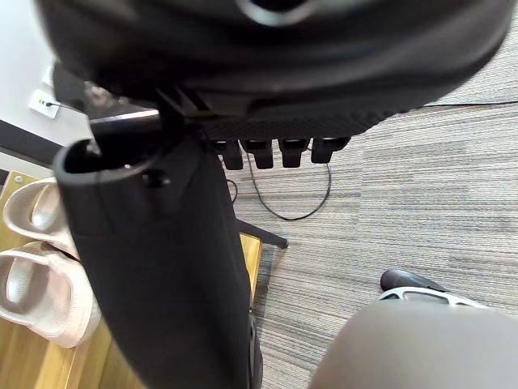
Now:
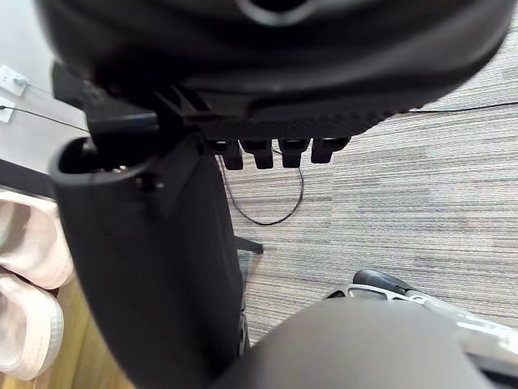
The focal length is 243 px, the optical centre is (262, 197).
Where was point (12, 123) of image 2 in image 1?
[58, 119]
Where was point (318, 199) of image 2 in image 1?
[346, 195]
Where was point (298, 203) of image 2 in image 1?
[324, 199]
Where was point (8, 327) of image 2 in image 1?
[54, 298]
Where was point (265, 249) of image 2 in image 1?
[290, 244]
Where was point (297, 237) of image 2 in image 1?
[322, 232]
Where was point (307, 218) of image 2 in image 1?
[333, 214]
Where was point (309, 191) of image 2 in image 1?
[337, 187]
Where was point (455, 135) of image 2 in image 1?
[498, 130]
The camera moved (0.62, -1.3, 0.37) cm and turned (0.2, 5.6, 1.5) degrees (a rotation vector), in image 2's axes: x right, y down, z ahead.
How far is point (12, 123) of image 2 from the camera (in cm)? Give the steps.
In image 1: (58, 119)
Lens distortion: small
Corrected for the turn = (58, 119) rotated by (-0.2, -5.6, -1.5) degrees = (12, 119)
Parallax in y = 119 - 123 = -4 px, too small to triangulate
Depth by eye ≈ 87.6 cm
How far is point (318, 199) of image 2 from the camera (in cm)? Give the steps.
In image 1: (346, 195)
Lens distortion: small
Corrected for the turn = (346, 195) rotated by (-0.2, -5.6, -1.5) degrees = (320, 194)
Parallax in y = 194 - 199 = -5 px, too small to triangulate
Depth by eye ≈ 65.0 cm
